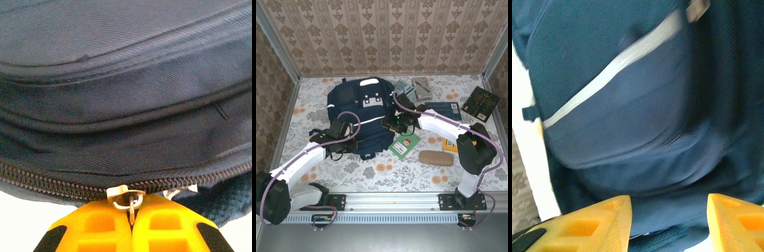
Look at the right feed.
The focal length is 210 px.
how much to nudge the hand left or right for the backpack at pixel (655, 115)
left by 1cm
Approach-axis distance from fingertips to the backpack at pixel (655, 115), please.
8cm
